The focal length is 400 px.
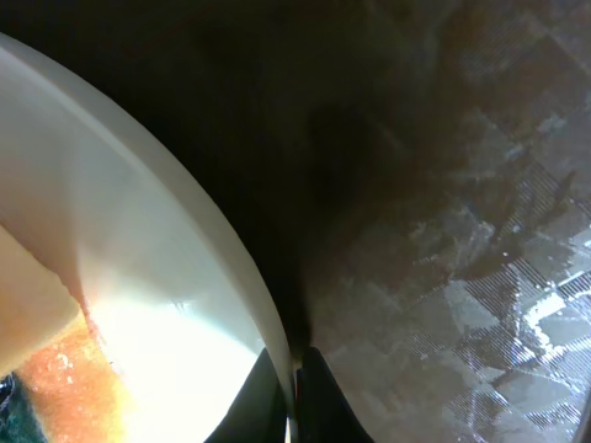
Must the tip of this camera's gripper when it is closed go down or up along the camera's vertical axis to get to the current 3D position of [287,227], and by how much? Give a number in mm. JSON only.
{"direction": "up", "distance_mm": 33}

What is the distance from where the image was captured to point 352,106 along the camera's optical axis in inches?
2.81

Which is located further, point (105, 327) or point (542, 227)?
point (105, 327)

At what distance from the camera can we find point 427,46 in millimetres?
64

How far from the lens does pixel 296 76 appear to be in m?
0.07

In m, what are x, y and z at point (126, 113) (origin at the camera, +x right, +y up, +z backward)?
(-0.036, 0.023, -0.085)

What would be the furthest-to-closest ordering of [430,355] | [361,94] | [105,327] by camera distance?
[105,327], [430,355], [361,94]

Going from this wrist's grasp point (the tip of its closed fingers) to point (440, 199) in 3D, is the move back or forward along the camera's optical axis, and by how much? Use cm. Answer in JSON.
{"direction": "back", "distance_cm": 2.0}

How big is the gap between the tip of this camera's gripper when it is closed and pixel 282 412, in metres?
0.02

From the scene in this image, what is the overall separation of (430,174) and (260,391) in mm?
49

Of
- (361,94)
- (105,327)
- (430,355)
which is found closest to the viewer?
(361,94)

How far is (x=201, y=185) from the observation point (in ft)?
0.29

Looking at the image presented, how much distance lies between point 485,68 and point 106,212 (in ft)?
0.28

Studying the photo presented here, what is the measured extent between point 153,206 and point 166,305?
1.12 inches

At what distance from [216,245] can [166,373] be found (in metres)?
0.05

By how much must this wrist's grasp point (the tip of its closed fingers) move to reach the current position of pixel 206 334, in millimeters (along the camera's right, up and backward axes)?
(-22, 6, -8)

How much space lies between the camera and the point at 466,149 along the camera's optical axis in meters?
0.07

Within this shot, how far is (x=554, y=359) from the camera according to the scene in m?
0.08

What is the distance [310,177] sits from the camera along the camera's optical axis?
0.08 m

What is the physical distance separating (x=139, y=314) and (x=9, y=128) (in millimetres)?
56

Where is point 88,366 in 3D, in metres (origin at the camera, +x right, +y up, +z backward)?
(-0.063, -0.044, -0.120)

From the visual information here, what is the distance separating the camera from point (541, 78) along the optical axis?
62mm

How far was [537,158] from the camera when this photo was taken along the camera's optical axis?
0.220 ft

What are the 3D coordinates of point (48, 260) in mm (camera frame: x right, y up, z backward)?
(-69, -11, -109)

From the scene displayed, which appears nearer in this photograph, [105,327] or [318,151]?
[318,151]

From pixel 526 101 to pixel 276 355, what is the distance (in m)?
0.07
